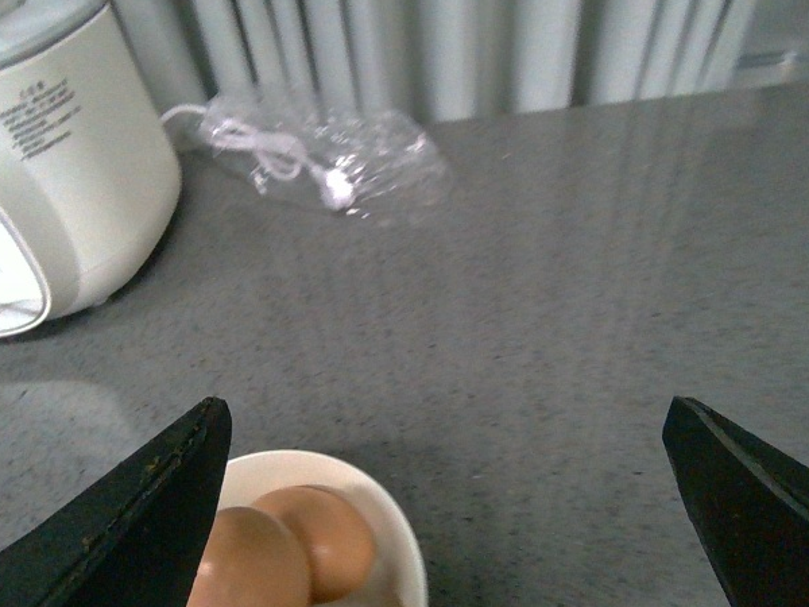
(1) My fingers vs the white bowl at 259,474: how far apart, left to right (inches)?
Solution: 2.5 inches left.
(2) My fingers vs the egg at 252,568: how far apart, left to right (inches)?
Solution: 2.0 inches left.
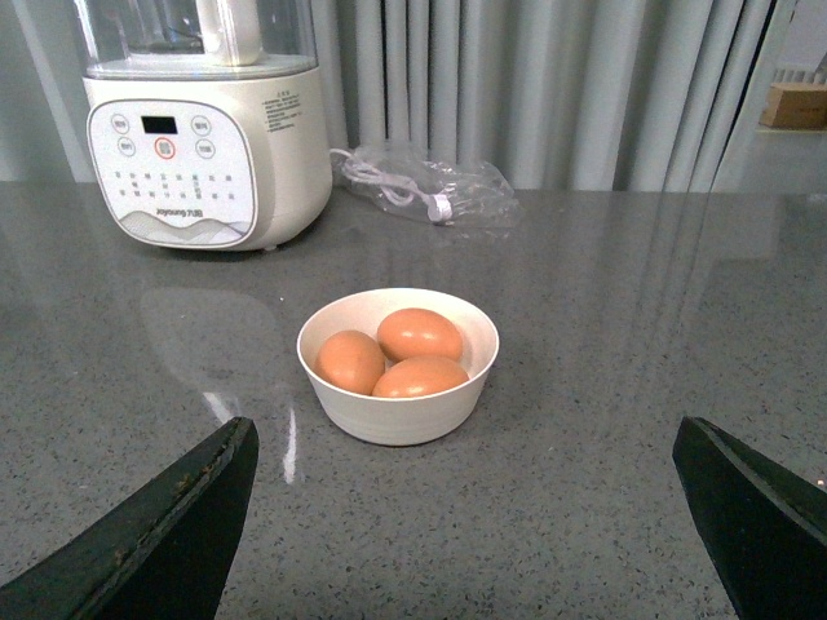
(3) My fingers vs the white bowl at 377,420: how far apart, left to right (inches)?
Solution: 1.1 inches left.
